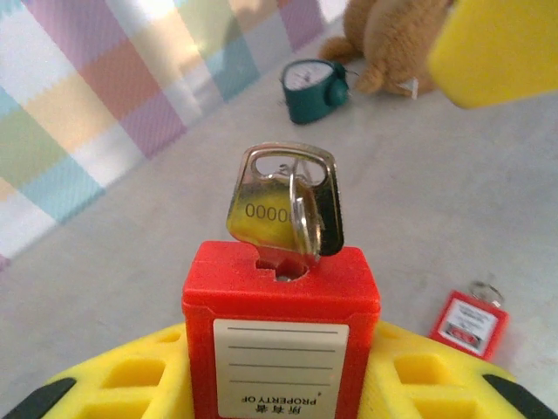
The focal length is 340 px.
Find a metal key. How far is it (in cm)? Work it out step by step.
Position in the image: (283, 209)
Endpoints: (236, 184), (339, 209)
Size in pixels = sqrt((339 - 236)^2 + (209 - 184)^2) = 106 px
Actual size ≈ 2.1 cm
Distance = focal length * actual size / size in pixels = 340 * 2.1 / 106 = 6.7 cm
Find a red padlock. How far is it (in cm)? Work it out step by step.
Position in the image: (277, 346)
Endpoints: (187, 329), (373, 329)
Size in pixels = 373 - 187 = 186 px
Actual size ≈ 3.6 cm
Distance = focal length * actual size / size in pixels = 340 * 3.6 / 186 = 6.6 cm
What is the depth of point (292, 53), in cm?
67.4
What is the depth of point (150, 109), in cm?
56.0
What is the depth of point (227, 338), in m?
0.07
